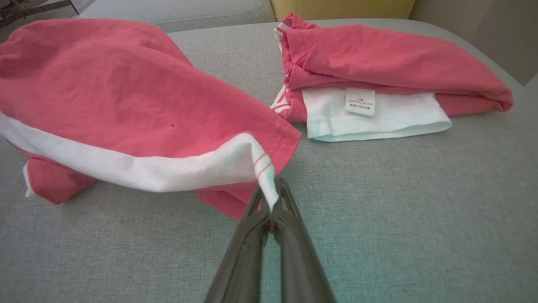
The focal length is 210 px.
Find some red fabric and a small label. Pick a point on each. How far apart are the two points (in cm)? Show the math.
Red fabric: pixel (387, 61), depth ≈ 17.7 cm
Small label: pixel (359, 97), depth ≈ 18.5 cm
Difference across the image ≈ 3.6 cm
Depth difference = 18.5 - 17.7 = 0.8 cm
Distance = √(difference across the image² + depth difference²) = √(3.6² + 0.8²) = 3.7 cm
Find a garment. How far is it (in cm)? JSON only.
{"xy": [118, 117], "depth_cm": 14.8}
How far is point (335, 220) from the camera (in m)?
0.148
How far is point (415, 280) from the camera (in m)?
0.129
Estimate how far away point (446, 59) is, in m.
0.190
